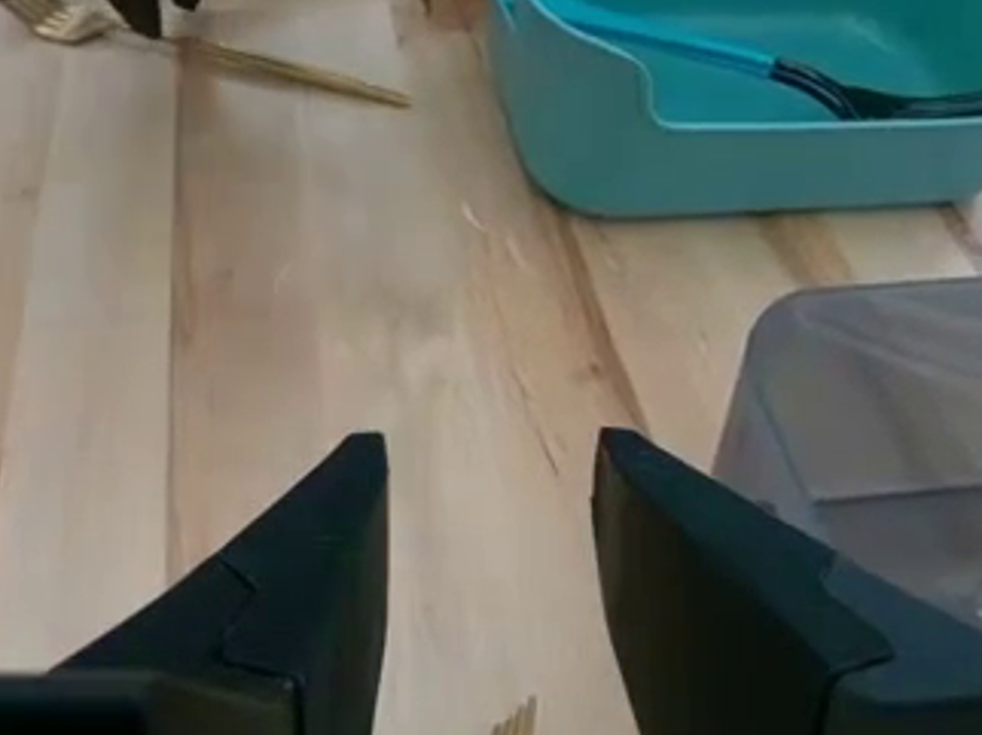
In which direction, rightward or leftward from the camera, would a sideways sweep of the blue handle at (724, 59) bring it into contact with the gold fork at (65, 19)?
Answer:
leftward
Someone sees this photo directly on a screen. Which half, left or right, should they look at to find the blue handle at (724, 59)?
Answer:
right
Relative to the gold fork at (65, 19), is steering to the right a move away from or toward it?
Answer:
away from
